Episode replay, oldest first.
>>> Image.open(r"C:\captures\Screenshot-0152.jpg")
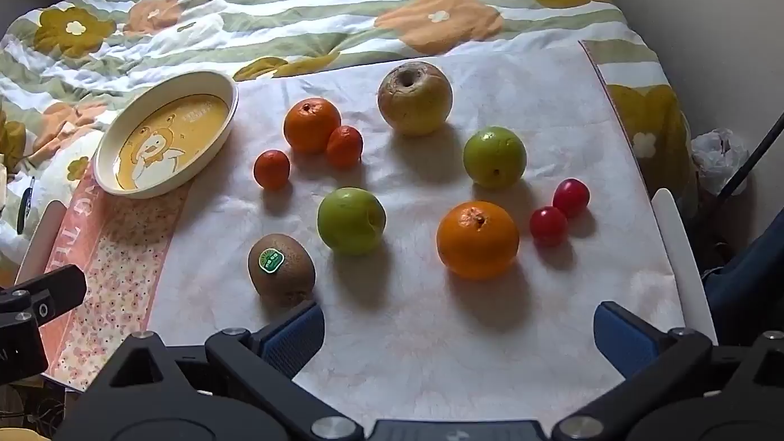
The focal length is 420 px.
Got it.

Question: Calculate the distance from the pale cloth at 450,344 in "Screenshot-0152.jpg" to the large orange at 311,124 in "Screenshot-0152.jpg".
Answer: Best guess: 23.7 cm.

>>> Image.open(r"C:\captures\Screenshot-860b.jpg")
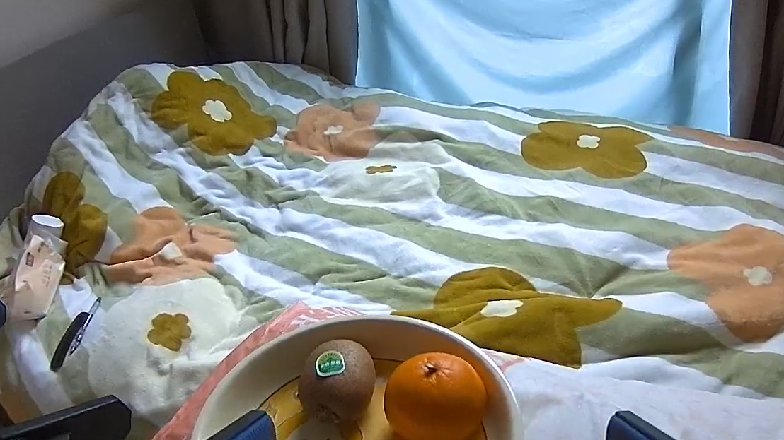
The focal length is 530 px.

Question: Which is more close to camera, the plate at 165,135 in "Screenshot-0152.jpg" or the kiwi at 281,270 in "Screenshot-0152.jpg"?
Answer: The kiwi, it seems.

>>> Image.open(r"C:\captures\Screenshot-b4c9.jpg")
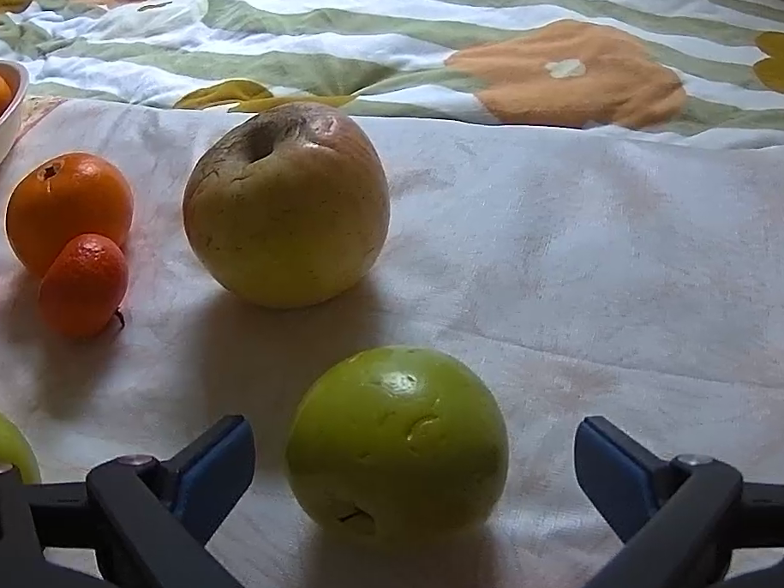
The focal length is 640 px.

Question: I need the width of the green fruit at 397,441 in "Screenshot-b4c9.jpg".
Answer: Maybe 4.7 cm.

